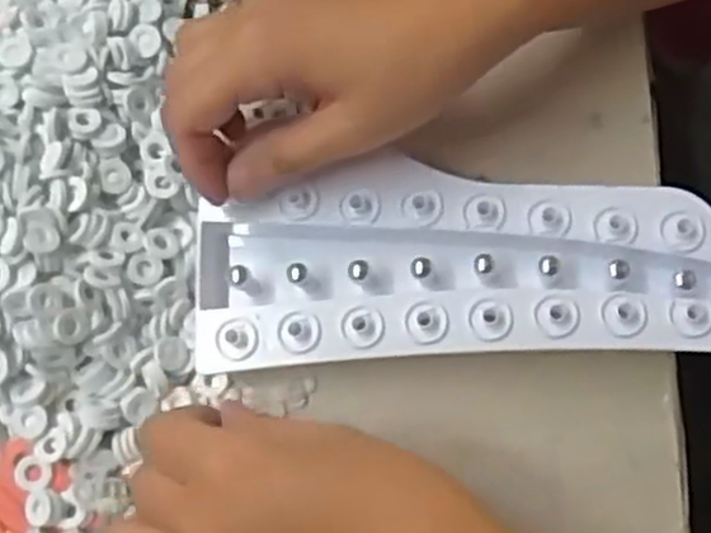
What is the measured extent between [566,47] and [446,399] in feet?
0.569

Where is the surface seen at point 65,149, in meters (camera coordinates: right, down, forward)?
(-0.130, -0.053, 0.390)

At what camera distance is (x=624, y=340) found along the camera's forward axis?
0.350m

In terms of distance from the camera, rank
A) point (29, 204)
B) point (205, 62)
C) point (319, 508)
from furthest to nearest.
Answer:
point (29, 204)
point (205, 62)
point (319, 508)

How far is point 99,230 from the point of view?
387 millimetres

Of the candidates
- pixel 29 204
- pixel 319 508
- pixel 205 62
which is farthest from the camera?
pixel 29 204

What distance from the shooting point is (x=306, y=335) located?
37.1 centimetres

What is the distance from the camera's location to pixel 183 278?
0.405 m

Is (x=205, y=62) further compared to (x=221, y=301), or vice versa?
(x=221, y=301)

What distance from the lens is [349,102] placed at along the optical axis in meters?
0.333

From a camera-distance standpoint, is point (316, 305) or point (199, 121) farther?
point (316, 305)

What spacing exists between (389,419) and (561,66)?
0.184 m

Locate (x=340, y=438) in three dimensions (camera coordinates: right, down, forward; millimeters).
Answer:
(-5, 62, 310)

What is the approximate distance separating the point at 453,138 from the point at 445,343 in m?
0.111

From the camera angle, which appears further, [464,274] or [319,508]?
[464,274]

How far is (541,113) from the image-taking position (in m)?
0.410

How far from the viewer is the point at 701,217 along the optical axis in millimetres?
358

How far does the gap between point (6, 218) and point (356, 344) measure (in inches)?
6.19

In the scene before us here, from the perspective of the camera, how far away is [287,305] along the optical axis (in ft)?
1.236

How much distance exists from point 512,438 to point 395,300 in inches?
3.31

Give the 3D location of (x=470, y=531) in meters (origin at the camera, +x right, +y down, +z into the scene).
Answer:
(0.040, 0.092, 0.296)

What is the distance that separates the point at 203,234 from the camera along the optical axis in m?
0.389

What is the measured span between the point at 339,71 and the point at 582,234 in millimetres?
125
